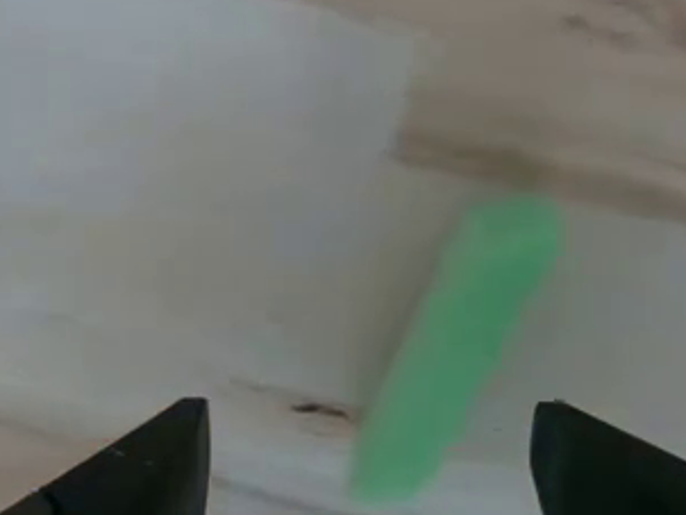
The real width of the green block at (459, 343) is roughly 1.8 cm.
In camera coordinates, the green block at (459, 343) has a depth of 13.7 cm.
